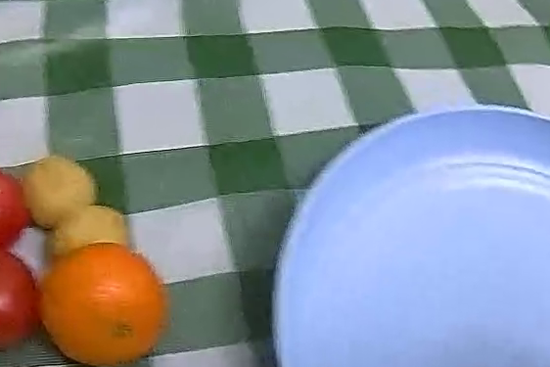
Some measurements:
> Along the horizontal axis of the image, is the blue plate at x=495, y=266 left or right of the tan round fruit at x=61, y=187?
Right.
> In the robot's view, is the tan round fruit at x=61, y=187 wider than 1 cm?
Yes.
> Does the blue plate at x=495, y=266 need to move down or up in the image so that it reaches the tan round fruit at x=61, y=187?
Up.
